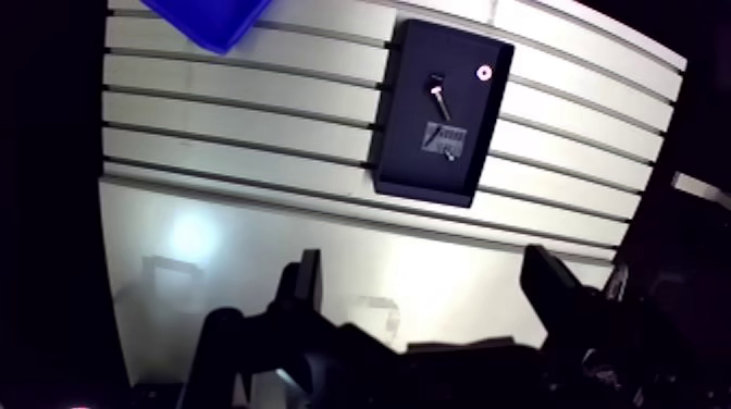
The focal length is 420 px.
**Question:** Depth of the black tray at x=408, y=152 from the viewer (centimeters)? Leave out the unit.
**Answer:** 50.2

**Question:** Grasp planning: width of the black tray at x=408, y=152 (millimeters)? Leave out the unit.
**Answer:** 142

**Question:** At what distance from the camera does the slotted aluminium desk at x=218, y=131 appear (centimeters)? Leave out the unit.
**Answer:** 49.4

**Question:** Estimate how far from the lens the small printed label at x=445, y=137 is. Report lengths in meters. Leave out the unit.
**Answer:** 0.493

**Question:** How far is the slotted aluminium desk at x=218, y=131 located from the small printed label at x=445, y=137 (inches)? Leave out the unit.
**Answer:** 11.0

